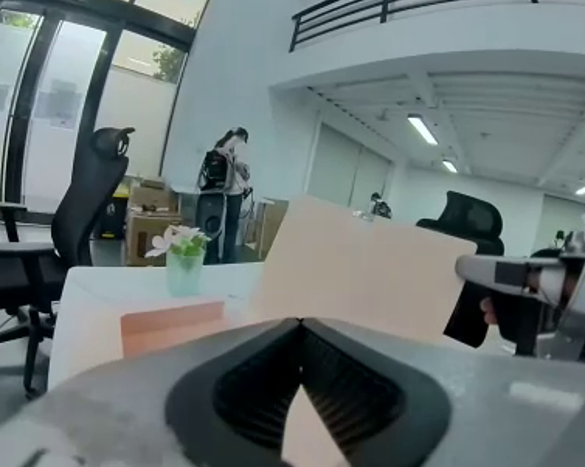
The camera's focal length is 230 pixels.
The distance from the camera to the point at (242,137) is 2.11 meters.
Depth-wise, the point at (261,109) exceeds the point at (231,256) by 0.56 meters.
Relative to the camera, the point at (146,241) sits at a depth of 1.87 meters.
